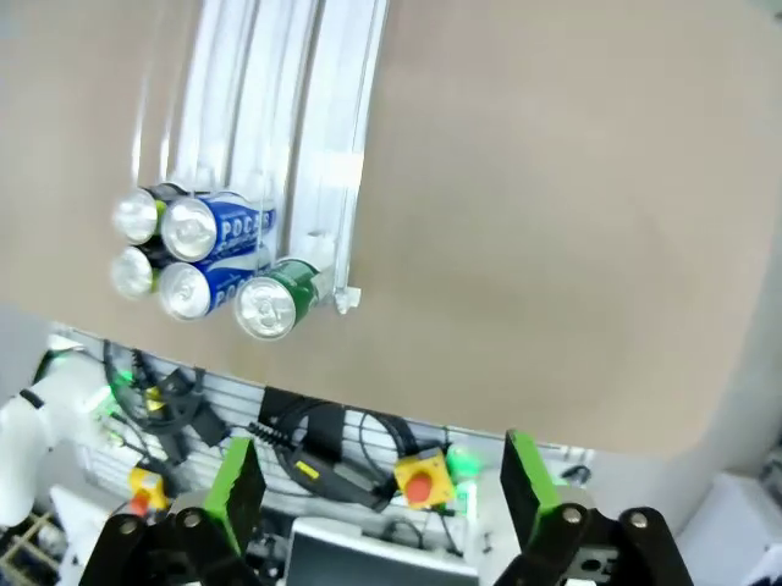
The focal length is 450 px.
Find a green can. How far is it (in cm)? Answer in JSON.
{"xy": [275, 299], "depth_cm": 33.3}
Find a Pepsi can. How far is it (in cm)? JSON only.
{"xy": [215, 226], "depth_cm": 32.5}
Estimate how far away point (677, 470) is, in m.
1.457
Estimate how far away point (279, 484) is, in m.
0.756
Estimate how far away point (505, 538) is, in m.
0.524
